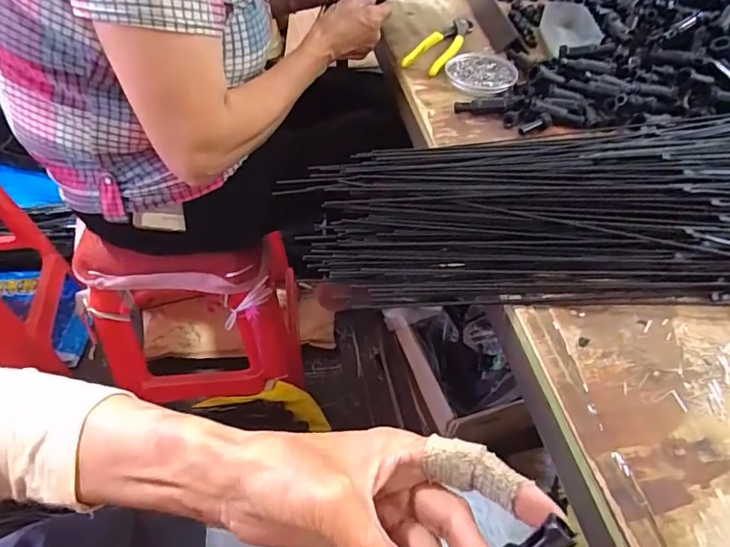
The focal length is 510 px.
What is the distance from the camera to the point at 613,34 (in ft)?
2.160

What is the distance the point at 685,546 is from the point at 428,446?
0.616 ft

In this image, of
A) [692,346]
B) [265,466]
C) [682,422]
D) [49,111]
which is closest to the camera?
[265,466]

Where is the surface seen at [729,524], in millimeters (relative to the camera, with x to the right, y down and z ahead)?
(227, 157, 316)

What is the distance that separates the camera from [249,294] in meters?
0.871

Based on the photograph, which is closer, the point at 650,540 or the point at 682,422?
the point at 650,540

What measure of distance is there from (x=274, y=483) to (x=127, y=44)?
1.502ft

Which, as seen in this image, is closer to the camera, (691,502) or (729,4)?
(691,502)

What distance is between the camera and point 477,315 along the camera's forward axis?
3.460ft

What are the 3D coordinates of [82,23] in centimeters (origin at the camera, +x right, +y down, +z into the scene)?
(-28.9, -25.6, 51.9)

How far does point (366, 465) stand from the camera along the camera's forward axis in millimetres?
247

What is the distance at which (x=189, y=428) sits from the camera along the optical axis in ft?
0.896

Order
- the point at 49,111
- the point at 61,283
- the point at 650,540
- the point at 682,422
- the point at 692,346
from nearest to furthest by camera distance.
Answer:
the point at 650,540 → the point at 682,422 → the point at 692,346 → the point at 49,111 → the point at 61,283

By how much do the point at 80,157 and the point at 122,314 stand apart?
12.81 inches

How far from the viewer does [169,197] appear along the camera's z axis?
660 millimetres

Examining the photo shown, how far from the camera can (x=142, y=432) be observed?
11.17 inches

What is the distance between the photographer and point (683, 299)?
0.435 metres

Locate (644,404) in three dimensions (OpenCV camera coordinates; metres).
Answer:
(0.203, 0.095, 0.368)

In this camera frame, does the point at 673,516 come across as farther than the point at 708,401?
No

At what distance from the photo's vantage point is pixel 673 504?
322mm

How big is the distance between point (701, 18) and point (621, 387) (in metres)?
0.542

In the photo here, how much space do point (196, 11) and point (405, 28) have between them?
13.62 inches

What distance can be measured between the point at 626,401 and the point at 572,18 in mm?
592
